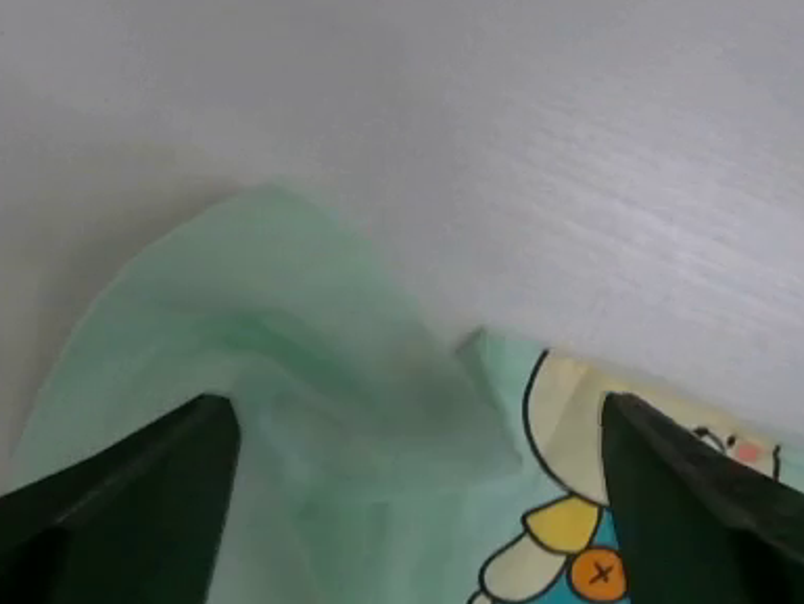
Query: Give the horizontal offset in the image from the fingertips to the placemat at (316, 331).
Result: My estimate is 25 mm left.
